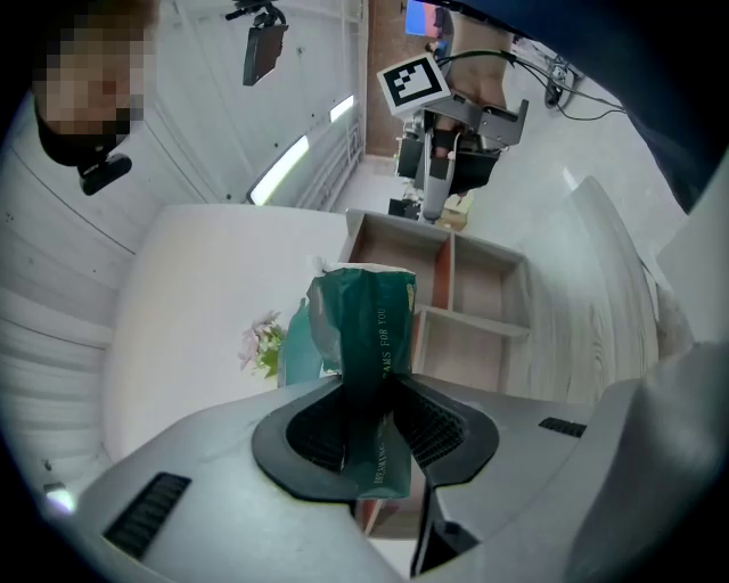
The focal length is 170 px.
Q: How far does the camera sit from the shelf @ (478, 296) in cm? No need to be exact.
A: 58
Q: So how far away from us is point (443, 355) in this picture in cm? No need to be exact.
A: 49
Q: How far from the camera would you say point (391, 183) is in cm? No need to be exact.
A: 388
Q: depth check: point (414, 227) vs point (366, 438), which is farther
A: point (414, 227)
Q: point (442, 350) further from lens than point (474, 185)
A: Yes.
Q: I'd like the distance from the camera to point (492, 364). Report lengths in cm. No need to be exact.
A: 49
